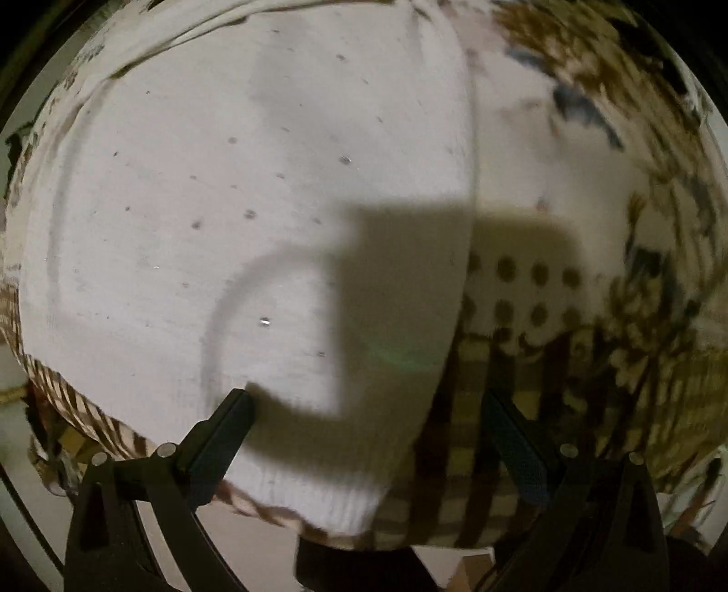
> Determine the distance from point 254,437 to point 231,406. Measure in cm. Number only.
2.2
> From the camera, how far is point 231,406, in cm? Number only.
9.2
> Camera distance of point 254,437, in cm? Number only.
10.4
